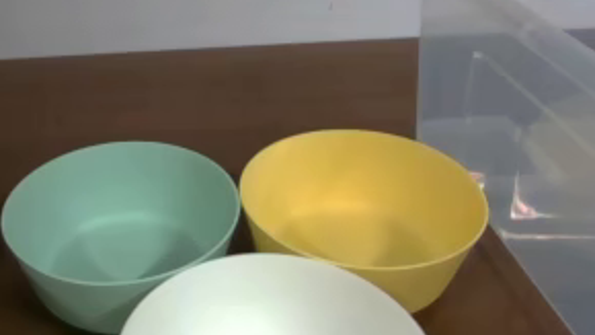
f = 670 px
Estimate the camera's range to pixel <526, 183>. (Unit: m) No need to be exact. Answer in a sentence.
Its depth is about 0.34 m.
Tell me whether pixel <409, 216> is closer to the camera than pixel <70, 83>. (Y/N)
Y
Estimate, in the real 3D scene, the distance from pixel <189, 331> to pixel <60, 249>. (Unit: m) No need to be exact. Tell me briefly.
Around 0.11 m.
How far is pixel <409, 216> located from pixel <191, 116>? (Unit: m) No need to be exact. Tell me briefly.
About 0.19 m.
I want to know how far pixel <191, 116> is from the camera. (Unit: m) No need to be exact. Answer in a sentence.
I'd say 0.50 m.
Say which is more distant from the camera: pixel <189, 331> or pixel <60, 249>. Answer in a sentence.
That's pixel <60, 249>.
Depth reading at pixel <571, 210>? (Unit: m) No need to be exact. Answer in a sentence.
The camera is 0.31 m from pixel <571, 210>.
